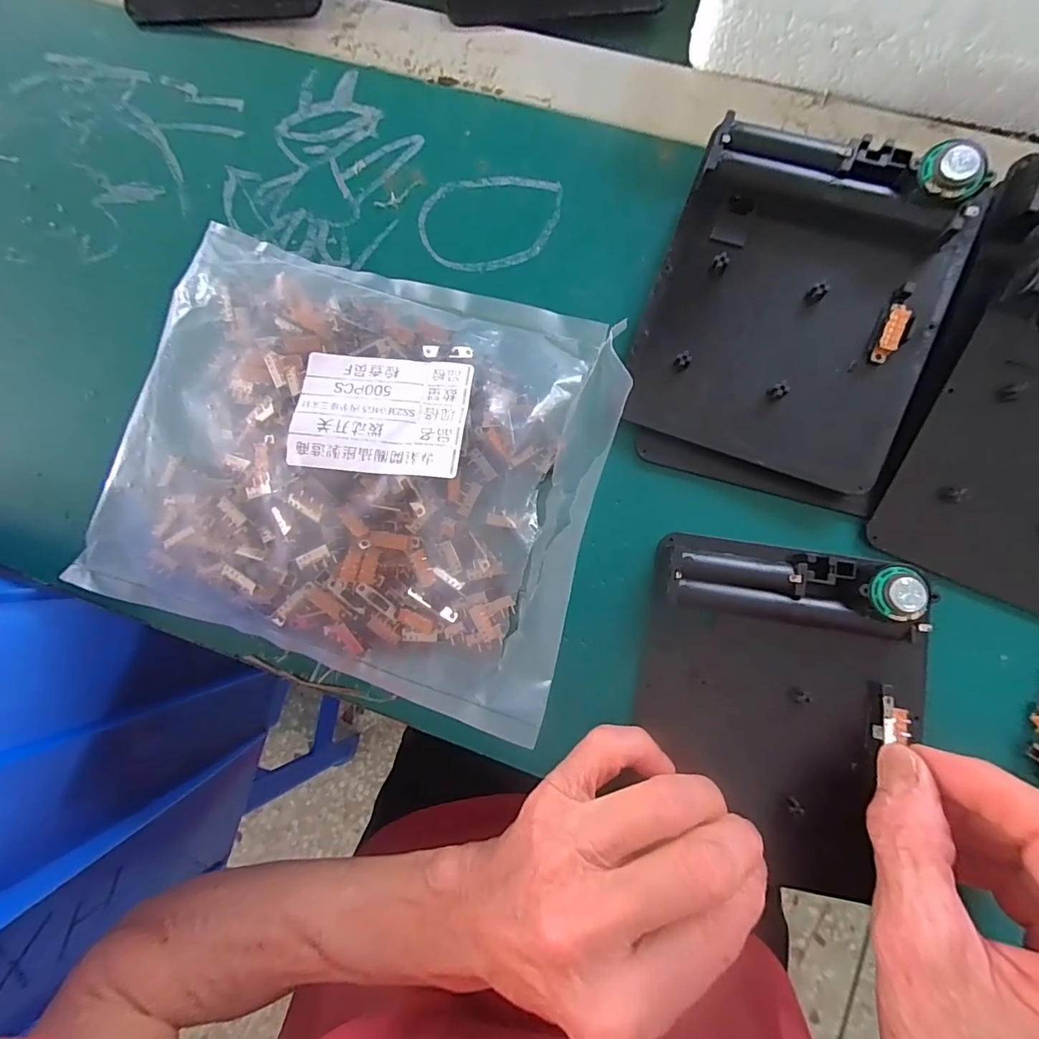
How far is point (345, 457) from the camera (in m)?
0.184
